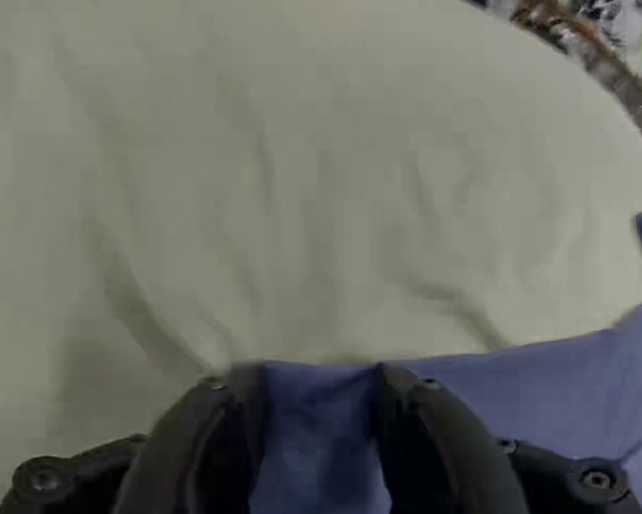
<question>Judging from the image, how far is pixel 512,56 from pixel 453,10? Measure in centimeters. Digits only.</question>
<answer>16.5</answer>
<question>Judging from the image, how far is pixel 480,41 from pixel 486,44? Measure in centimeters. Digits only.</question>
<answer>1.2</answer>
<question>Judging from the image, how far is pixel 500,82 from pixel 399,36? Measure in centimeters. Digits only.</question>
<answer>14.1</answer>
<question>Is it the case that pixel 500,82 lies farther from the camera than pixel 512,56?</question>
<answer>nope</answer>
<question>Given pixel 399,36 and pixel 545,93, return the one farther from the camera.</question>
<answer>pixel 545,93</answer>
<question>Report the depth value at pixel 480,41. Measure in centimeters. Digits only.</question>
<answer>35.3</answer>
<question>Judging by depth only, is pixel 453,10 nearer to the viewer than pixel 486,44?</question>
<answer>nope</answer>
